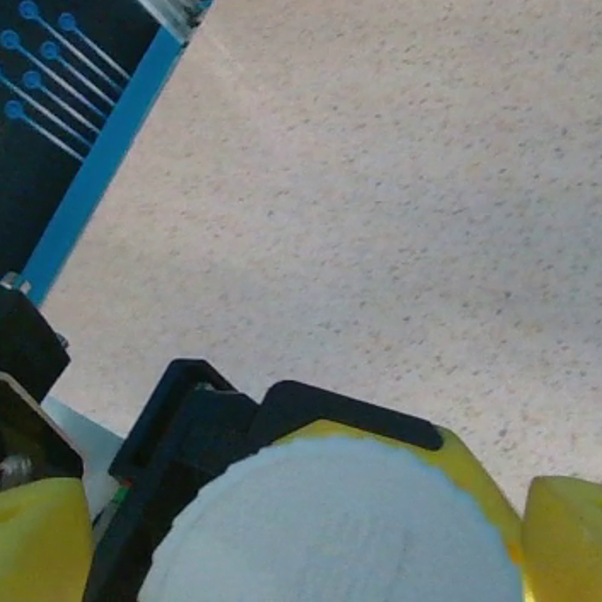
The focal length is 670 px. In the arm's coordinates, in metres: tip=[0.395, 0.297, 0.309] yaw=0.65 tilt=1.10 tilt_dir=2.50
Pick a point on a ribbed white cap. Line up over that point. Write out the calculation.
Ribbed white cap: at (328, 556)
Spot straight below the gripper: (305, 512)
Offset right in the picture ≈ 0.011 m
Offset up in the picture ≈ -0.008 m
Picture right, in the arm's axes = (cos(yaw), sin(yaw)) = (cos(0.65), sin(0.65)) = (0.796, 0.605)
Picture up, in the arm's axes = (-sin(yaw), cos(yaw)) = (-0.605, 0.796)
Move = offset right · picture right + offset up · picture up = 0.011 · (0.796, 0.605) + (-0.008) · (-0.605, 0.796) = (0.014, 0.000) m
New position = tip + move = (0.395, 0.297) + (0.014, 0.000) = (0.409, 0.297) m
Distance to move = √(0.014² + 0.000²) = 0.014 m
Lined up to begin with (within 0.02 m)? 0.014 < 0.02, so yes
